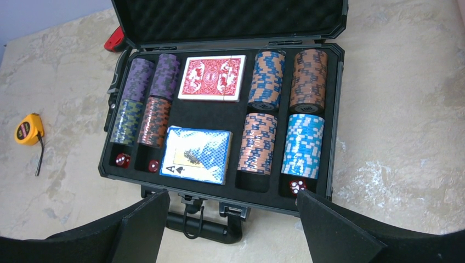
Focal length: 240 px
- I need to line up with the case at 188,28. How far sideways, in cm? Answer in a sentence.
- Laterally, the case at 188,28 lies away from the gripper tips by 6.7 cm to the left.
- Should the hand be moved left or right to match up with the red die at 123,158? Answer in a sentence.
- Relative to my fingers, the red die at 123,158 is on my left.
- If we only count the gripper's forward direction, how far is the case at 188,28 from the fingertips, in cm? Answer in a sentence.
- Only counting the approach direction, the case at 188,28 is forward of the fingertip plane by 29.2 cm.
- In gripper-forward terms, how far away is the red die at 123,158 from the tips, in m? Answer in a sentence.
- Moving straight along its axis, the tool tip reaches the level of the red die at 123,158 after 0.159 m.
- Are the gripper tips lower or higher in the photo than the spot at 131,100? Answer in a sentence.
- In the photo, the gripper tips appear lower than the spot at 131,100.
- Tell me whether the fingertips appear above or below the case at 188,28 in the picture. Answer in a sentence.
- In the picture, the fingertips are below the case at 188,28.
